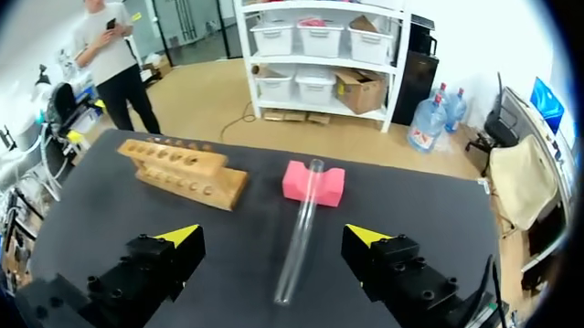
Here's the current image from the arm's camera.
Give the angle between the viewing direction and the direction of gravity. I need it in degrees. 42
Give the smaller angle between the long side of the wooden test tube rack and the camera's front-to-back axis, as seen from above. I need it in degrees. 75
